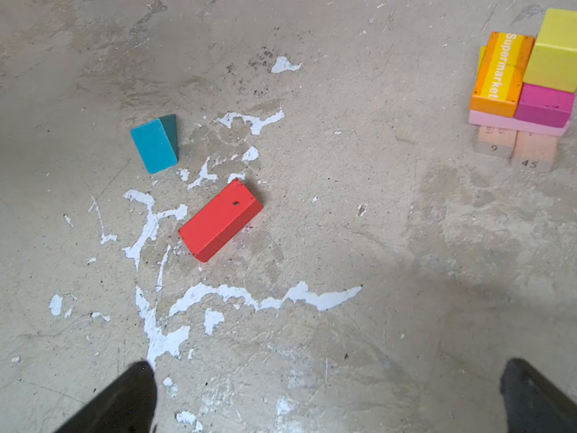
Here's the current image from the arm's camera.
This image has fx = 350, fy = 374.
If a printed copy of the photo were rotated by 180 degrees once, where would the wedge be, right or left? Right
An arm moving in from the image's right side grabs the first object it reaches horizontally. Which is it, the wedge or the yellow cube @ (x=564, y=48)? The yellow cube
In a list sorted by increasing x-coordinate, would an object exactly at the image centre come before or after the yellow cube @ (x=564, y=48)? Before
